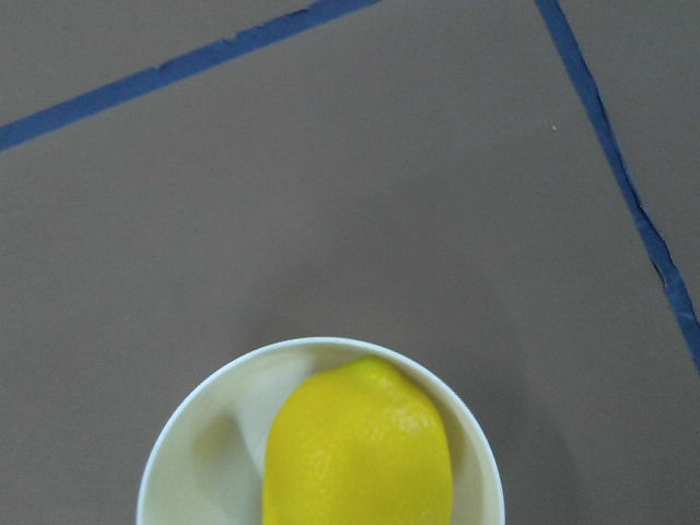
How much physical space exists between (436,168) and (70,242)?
0.153m

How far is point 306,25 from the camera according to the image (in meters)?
0.213

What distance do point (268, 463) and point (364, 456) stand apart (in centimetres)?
3.8

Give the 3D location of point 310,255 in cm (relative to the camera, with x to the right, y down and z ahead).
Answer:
(-1.7, -0.4, 20.9)

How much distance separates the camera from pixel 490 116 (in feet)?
0.705

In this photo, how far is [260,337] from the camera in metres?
0.208

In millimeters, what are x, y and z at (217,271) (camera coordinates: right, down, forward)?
(-54, 3, 208)

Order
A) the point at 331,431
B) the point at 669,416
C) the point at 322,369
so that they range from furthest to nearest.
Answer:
1. the point at 669,416
2. the point at 322,369
3. the point at 331,431

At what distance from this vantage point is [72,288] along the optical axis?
0.205 meters

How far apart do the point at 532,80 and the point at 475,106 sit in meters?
0.027

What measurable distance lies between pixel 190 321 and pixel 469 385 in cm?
11.7

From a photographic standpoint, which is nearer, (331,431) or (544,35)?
(331,431)

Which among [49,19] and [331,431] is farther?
[49,19]

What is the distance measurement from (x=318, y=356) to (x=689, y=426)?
15.9cm

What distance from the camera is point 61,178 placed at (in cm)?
20.6

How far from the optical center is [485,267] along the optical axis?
0.695ft

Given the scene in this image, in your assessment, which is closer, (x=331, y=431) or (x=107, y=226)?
(x=331, y=431)

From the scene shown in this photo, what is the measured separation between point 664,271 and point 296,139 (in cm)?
16.4

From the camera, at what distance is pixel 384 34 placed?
0.214 meters

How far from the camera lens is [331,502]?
0.152m

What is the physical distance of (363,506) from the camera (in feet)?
0.496

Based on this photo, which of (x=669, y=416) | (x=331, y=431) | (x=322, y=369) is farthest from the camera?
(x=669, y=416)

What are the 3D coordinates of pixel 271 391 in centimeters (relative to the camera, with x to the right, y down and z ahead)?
(-3.0, 4.8, 19.3)
